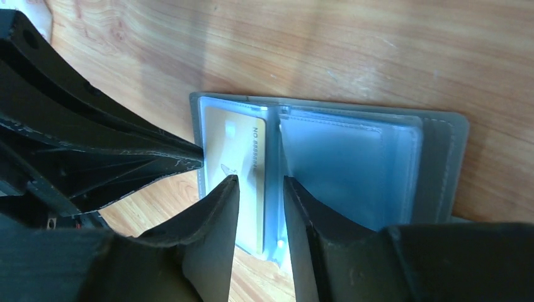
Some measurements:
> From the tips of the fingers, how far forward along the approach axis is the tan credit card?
24 millimeters.
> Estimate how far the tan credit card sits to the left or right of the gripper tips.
11 millimeters to the left.
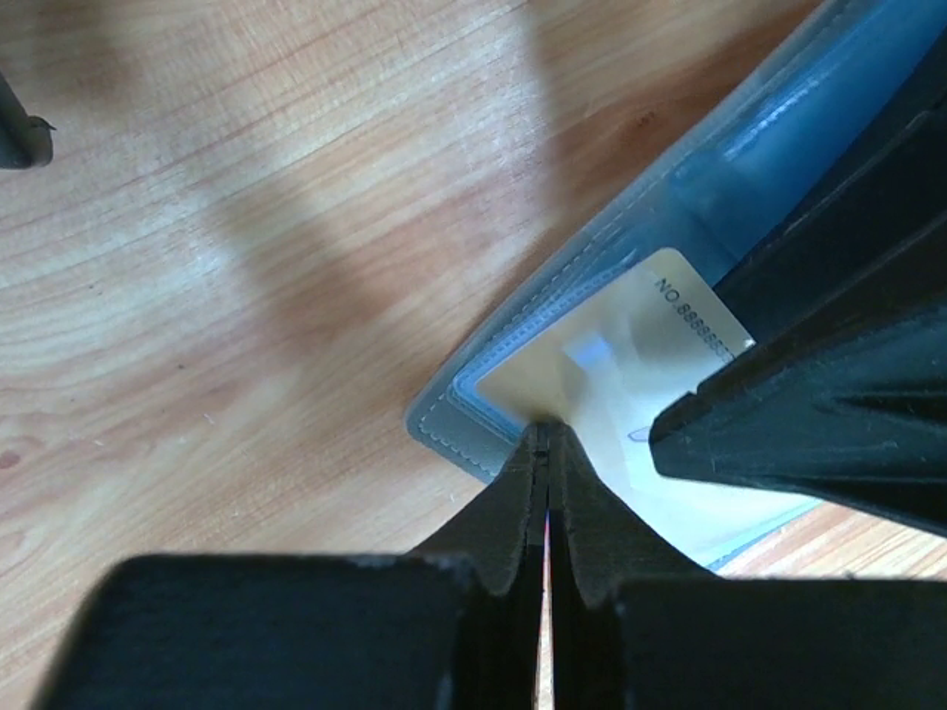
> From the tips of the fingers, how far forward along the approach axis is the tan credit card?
8 millimeters.
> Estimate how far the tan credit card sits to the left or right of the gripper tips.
22 millimeters to the right.
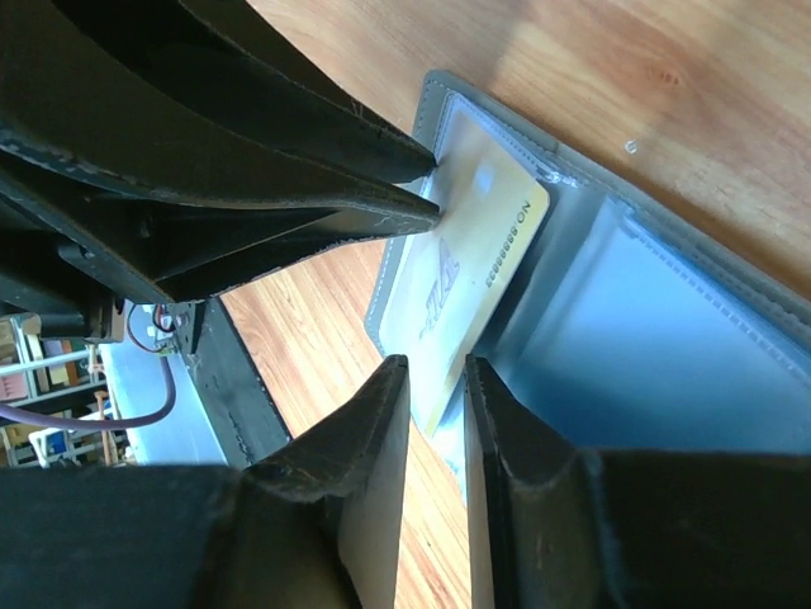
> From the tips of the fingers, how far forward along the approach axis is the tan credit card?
27 millimeters.
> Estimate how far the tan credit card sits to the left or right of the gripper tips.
13 millimeters to the right.
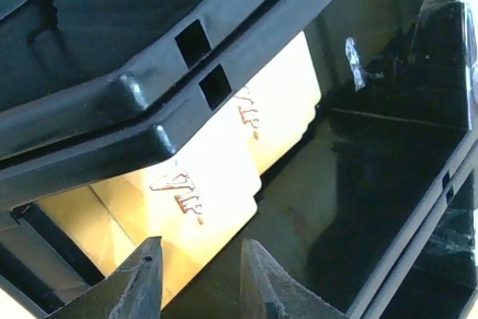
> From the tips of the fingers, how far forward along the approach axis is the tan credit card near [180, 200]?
38 millimeters.
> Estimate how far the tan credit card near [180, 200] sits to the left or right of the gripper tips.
8 millimeters to the left.
